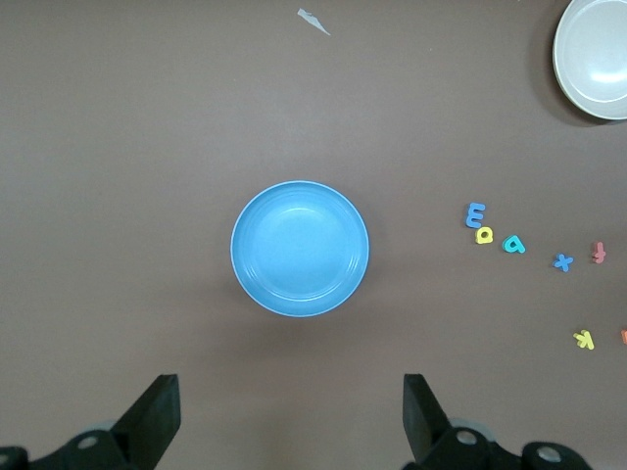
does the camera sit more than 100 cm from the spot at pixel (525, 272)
no
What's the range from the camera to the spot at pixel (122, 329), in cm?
57
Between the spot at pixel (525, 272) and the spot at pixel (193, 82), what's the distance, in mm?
571
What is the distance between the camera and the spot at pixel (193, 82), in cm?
53
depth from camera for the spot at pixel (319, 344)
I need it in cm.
59
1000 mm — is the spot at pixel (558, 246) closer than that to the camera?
yes
